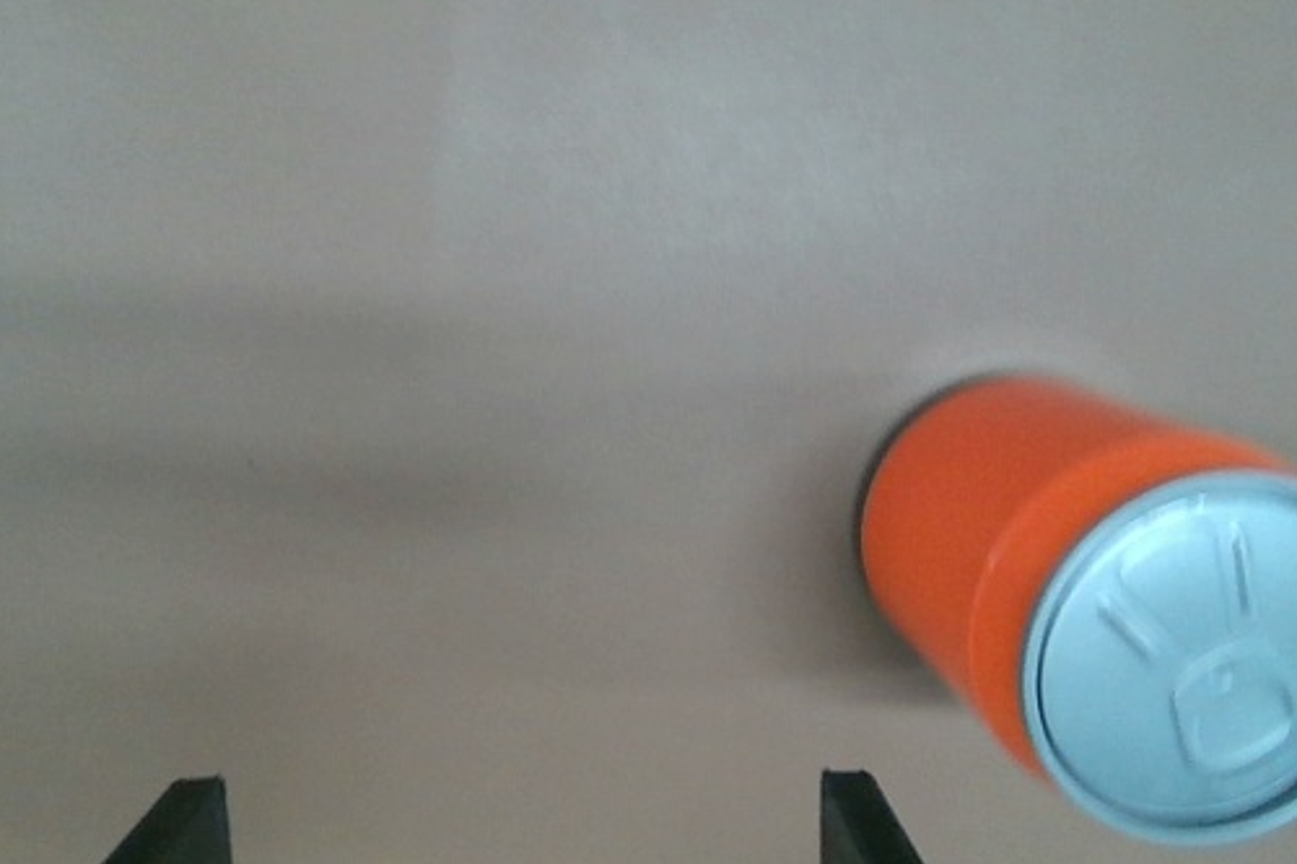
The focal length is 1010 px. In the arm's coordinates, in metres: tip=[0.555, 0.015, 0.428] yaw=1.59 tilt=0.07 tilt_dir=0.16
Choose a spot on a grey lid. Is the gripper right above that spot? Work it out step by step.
Grey lid: at (1228, 660)
Spot straight below the gripper: (559, 384)
Gap right in the picture ≈ 0.277 m
Gap up in the picture ≈ -0.086 m
Picture right, in the arm's axes = (cos(yaw), sin(yaw)) = (cos(1.59), sin(1.59)) = (-0.019, 1.000)
Picture up, in the arm's axes = (-sin(yaw), cos(yaw)) = (-1.000, -0.019)
Move = gap right · picture right + gap up · picture up = 0.277 · (-0.019, 1.000) + (-0.086) · (-1.000, -0.019) = (0.081, 0.279) m
New position = tip + move = (0.555, 0.015) + (0.081, 0.279) = (0.636, 0.294) m
Distance to move = √(0.081² + 0.279²) = 0.291 m
Lined up (within 0.02 m)? 0.291 ≥ 0.02, so no
